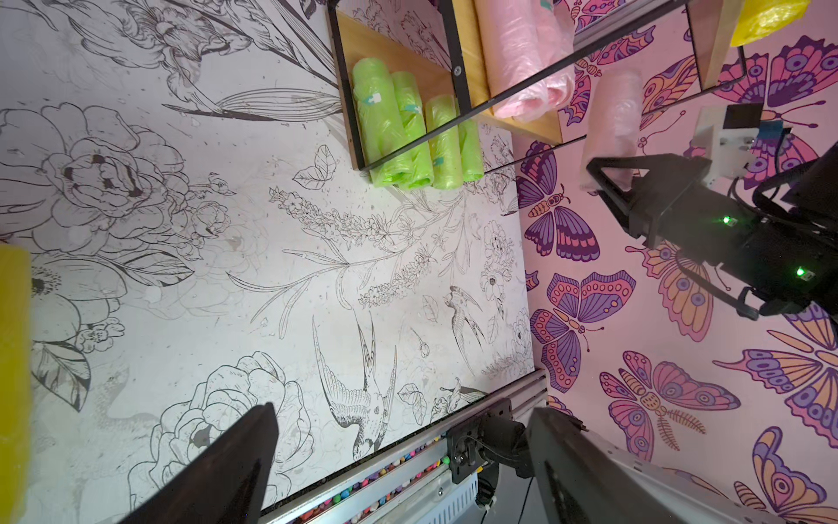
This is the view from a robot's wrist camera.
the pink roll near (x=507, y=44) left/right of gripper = Right
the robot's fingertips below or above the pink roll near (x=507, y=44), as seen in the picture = Below
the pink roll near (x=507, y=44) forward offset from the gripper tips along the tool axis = 27.4 centimeters
